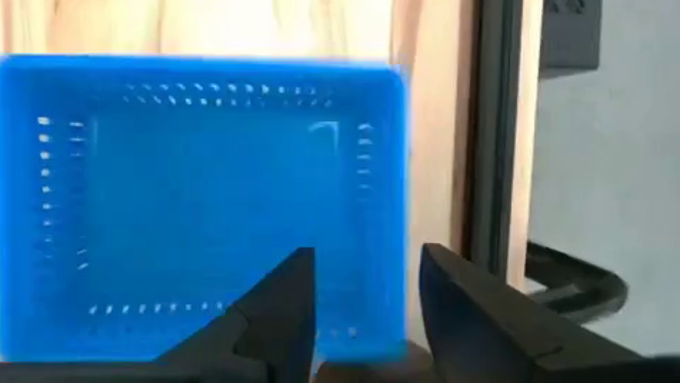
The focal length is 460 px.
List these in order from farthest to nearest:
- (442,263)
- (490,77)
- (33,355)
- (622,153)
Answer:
(622,153) → (490,77) → (33,355) → (442,263)

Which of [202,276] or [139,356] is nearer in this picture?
[139,356]

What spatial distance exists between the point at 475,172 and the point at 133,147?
199 mm

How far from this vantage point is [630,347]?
1.46 m

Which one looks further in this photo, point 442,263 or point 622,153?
point 622,153

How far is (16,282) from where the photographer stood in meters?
0.17

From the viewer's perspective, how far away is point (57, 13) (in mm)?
223

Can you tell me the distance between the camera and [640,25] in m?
1.29

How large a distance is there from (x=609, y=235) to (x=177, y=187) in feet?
4.61

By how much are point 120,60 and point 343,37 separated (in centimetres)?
13.0

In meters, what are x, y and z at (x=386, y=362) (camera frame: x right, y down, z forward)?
(0.021, 0.080, 0.219)

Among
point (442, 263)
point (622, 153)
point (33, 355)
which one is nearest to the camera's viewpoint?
point (442, 263)

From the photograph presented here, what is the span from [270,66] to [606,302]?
0.24 m

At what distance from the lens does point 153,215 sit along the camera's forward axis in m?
0.24

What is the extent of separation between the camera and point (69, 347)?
0.19m

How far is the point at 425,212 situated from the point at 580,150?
1176mm

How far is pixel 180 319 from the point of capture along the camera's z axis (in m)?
0.23

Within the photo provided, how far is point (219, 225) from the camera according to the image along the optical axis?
0.25 m

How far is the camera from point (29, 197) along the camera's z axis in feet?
0.59

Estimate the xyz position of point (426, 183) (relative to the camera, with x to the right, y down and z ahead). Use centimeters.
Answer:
(5.3, -0.5, 28.8)

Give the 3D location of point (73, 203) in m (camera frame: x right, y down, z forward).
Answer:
(-0.128, 0.006, 0.216)

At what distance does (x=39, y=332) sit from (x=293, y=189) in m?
0.14

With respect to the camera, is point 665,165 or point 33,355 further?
point 665,165
